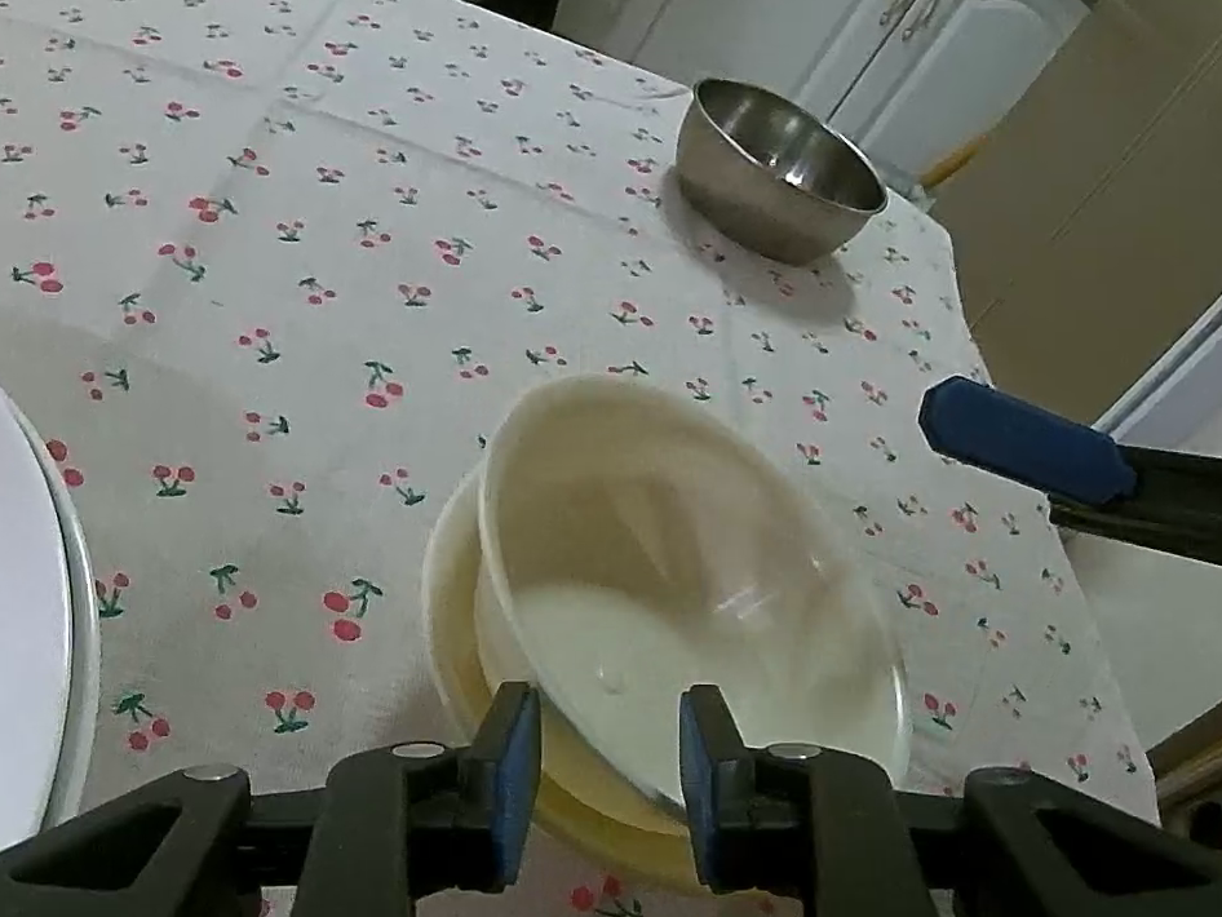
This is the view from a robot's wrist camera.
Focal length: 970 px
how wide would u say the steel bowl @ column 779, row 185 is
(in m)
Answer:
approx. 0.081 m
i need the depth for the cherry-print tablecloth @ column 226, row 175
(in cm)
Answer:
approx. 25.8 cm
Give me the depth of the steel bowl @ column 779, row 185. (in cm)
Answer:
approx. 34.5 cm
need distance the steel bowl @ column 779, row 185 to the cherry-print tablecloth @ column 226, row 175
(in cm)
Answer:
approx. 19.6 cm
